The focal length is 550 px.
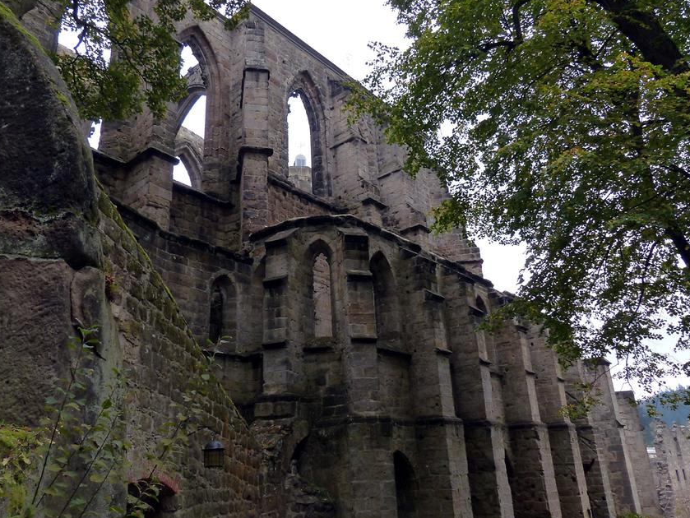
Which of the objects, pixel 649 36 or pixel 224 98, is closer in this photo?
pixel 649 36

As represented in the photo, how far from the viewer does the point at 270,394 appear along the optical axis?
35.6 feet

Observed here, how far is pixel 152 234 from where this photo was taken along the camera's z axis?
1112 centimetres

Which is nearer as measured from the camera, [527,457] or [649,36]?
[649,36]

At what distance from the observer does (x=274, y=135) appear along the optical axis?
55.3 ft

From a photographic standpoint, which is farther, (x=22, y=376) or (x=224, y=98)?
(x=224, y=98)

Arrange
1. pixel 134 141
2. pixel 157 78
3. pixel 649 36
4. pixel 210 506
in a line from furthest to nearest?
pixel 134 141, pixel 157 78, pixel 649 36, pixel 210 506

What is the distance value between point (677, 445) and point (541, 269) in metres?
32.4

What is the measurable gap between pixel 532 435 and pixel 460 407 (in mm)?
3518

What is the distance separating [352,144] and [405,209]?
9.50 ft

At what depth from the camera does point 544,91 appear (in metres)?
7.16

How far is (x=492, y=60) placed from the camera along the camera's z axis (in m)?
9.20

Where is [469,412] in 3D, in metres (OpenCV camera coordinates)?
(3.27, 4.04, 14.44)

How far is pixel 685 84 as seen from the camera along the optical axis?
5.96 meters

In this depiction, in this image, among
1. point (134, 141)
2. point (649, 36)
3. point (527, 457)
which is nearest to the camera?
point (649, 36)

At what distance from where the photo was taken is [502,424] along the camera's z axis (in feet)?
53.6

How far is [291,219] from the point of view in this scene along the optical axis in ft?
40.9

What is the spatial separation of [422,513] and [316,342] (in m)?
4.42

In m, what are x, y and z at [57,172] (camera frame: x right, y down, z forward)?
(-1.44, -0.43, 2.71)

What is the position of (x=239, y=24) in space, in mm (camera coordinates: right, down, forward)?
(-3363, -7495, 17426)

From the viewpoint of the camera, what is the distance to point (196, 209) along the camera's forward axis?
547 inches

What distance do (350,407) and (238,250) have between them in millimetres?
5230

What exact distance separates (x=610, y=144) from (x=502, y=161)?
226cm
